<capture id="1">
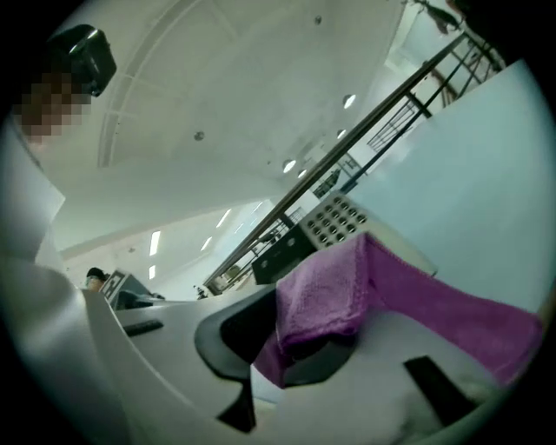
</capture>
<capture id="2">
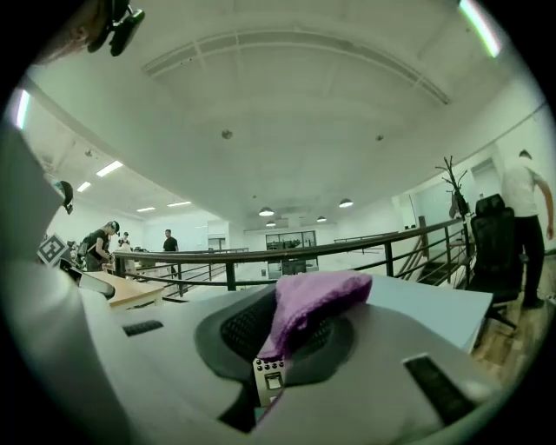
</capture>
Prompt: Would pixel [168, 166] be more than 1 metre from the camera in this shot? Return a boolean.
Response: true

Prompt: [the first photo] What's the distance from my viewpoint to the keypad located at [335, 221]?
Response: 0.12 metres

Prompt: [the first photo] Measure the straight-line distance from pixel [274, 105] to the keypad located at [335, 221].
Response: 3.90 metres

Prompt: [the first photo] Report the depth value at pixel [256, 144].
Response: 3.53 metres

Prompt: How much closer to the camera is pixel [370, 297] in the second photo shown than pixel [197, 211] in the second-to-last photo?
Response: 1.76 metres

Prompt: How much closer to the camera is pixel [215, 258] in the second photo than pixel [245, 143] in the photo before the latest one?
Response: 2.33 metres

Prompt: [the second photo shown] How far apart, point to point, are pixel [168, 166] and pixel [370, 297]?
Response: 3.01 metres

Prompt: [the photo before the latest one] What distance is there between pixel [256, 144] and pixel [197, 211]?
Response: 2.56 metres

